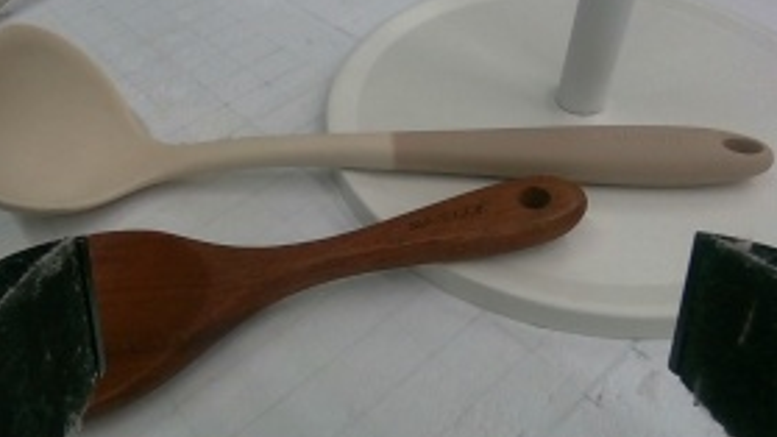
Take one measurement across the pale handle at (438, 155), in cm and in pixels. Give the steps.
Real size: about 21.3 cm
Edge pixels: (176, 155), (772, 155)
Apparent size = 772 - 176 = 596 px
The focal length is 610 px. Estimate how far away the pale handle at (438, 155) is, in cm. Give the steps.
Depth = focal length * real size / apparent size = 610 * 21.3 / 596 = 21.8 cm
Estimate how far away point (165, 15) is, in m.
0.346
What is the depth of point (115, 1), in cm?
36.3
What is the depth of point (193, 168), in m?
0.239
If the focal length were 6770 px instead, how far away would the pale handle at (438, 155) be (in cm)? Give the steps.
Depth = focal length * real size / apparent size = 6770 * 21.3 / 596 = 241.9 cm
